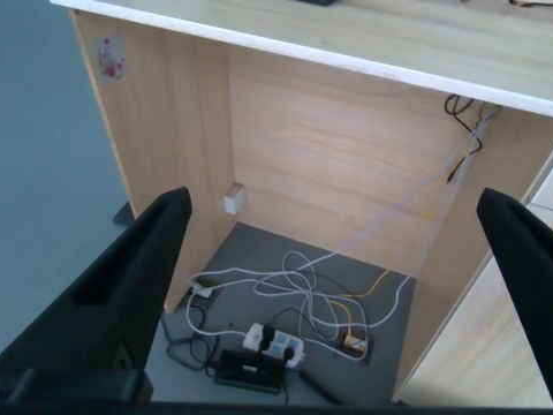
What is the true 3D distance from the floor at (x=21, y=137) to the white power strip at (x=270, y=341)?
(A) 1.6 feet (B) 2.9 feet (C) 5.1 feet
C
What is the true 3D distance from the spot at (x=463, y=156) to the spot at (x=316, y=128)?
(A) 2.2 feet (B) 1.4 feet
B
What is the true 3D distance from the spot at (x=401, y=310) to the spot at (x=0, y=183)?
(A) 2.6 feet (B) 5.5 feet
B
